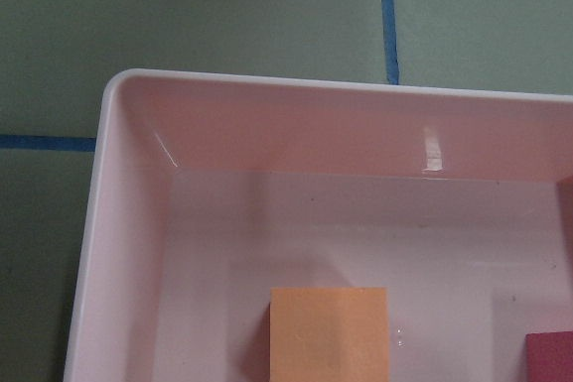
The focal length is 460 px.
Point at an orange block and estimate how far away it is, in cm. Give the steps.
Pixel: (330, 330)
Edge pixels: (270, 352), (387, 352)
Span in pixels = 387 - 270 = 117 px
True span ~ 6.0 cm
Depth = focal length * true span / span in pixels = 460 * 6.0 / 117 = 23.6 cm
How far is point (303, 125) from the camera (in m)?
0.263
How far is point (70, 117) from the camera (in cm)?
31.9
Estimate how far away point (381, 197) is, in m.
0.324
